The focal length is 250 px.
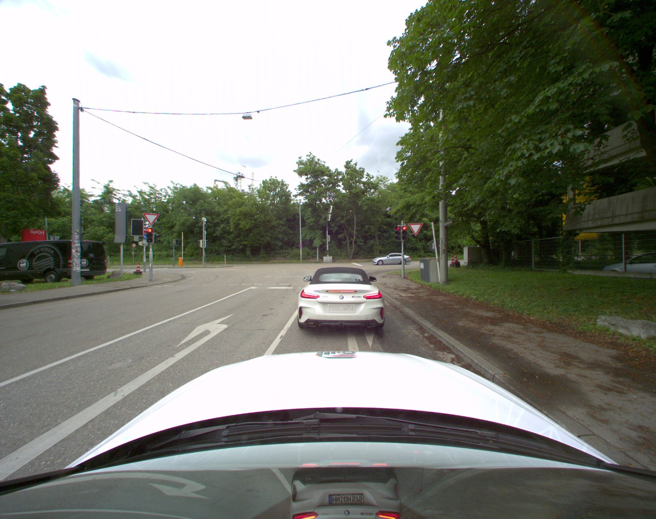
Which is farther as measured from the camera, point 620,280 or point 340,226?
point 340,226

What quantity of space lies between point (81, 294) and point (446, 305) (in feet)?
44.5

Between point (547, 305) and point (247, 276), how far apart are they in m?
16.7

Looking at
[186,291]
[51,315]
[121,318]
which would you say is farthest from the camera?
[186,291]

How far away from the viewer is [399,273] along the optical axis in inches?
699

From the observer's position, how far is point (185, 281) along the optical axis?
612 inches

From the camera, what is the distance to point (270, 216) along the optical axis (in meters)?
38.5

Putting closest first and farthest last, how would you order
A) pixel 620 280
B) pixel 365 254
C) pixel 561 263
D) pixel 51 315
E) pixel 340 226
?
pixel 51 315 → pixel 620 280 → pixel 561 263 → pixel 365 254 → pixel 340 226

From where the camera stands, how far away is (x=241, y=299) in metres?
8.85

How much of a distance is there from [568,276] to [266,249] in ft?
129

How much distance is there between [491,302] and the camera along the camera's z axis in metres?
6.95

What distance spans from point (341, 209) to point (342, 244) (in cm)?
699

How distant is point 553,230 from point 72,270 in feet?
100

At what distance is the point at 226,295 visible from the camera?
382 inches

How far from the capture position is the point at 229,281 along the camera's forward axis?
582 inches

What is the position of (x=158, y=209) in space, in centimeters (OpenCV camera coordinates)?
(-3142, -858, 4423)

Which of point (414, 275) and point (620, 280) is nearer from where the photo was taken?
point (620, 280)

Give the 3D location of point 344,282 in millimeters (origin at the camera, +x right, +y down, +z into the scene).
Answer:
(246, 509, 5181)

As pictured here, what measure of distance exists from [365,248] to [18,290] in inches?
1429

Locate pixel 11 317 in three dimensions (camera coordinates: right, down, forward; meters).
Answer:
(-8.49, 1.54, 6.49)

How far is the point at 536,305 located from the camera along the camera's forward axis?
609 cm

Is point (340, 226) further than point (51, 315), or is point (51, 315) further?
point (340, 226)

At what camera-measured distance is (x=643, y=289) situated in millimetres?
6454
